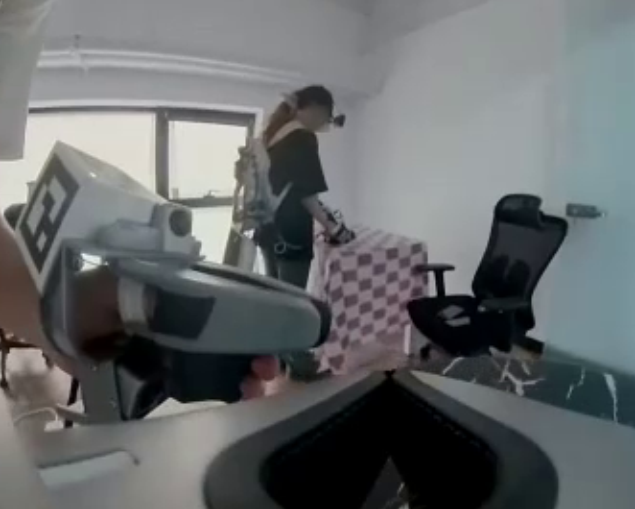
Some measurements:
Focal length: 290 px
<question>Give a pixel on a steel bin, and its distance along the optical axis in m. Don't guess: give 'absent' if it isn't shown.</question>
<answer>absent</answer>
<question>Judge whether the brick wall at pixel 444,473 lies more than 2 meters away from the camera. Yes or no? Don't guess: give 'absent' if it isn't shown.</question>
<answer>absent</answer>
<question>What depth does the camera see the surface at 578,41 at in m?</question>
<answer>Roughly 0.96 meters from the viewpoint.</answer>
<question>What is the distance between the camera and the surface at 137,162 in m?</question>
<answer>2.57 meters, roughly.</answer>
